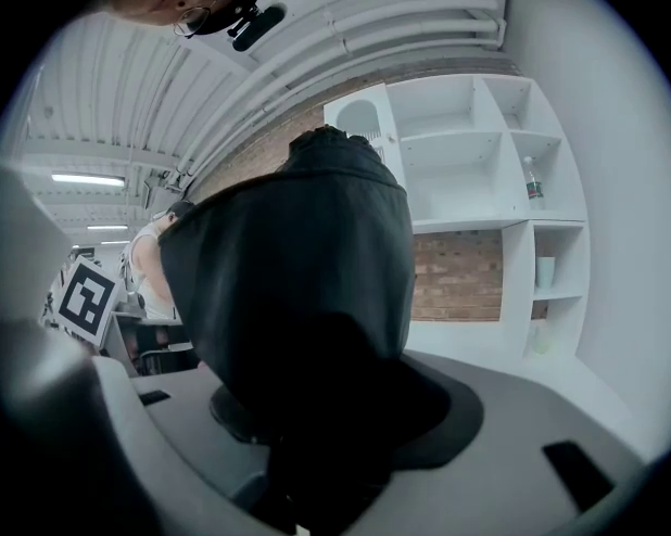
the surface at (439, 253) depth value (centimetres):
71.0
the surface at (463, 306) depth value (centimetres):
66.8
the surface at (490, 253) depth value (centimetres):
59.3
the surface at (409, 130) depth value (centimetres):
61.5
the surface at (285, 128) depth value (centimetres):
110.2
the surface at (431, 204) depth value (centimetres):
64.5
camera depth of the surface at (418, 286) (centimetres):
76.7
